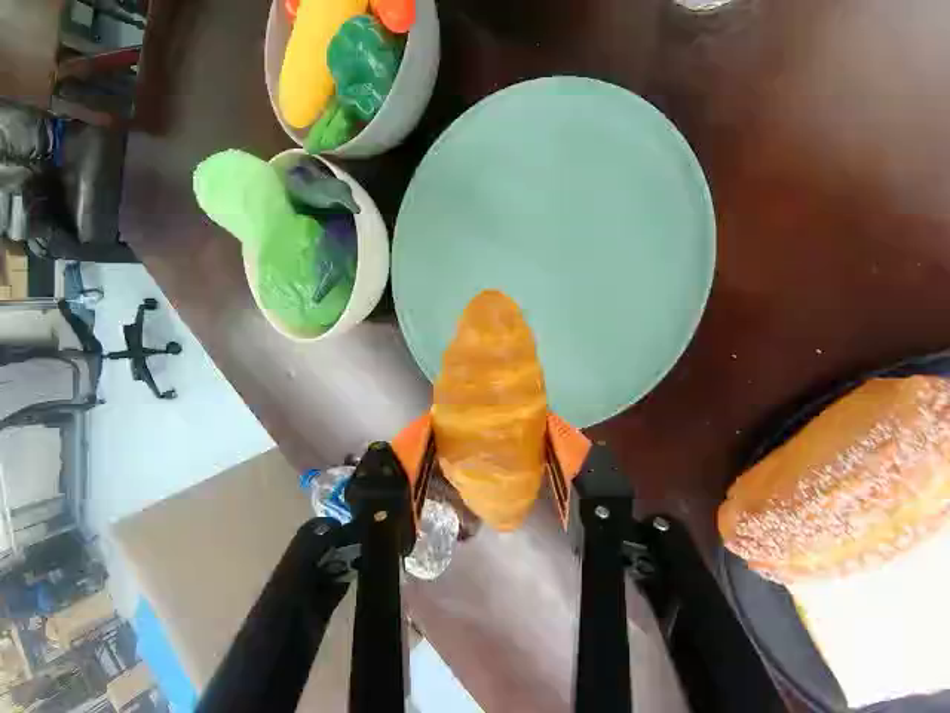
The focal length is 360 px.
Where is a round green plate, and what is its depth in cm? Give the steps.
Pixel: (561, 199)
Opposite edges: (406, 195), (709, 291)
Apparent size = √((709 - 406)² + (291 - 195)²) = 318 px
Real size ≈ 24.6 cm
Depth = focal length · real size / apparent size = 360 · 24.6 / 318 = 27.8 cm
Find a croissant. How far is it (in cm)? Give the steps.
Pixel: (490, 401)
Opposite edges: (432, 406), (545, 413)
Apparent size = √((545 - 432)² + (413 - 406)²) = 113 px
Real size ≈ 5.5 cm
Depth = focal length · real size / apparent size = 360 · 5.5 / 113 = 17.5 cm
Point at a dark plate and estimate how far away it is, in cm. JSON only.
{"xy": [763, 605], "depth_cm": 23.4}
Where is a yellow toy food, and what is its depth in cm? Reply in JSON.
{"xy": [305, 88], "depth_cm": 27.5}
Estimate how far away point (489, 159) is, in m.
0.273
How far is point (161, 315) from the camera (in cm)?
220.8
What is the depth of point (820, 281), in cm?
20.2
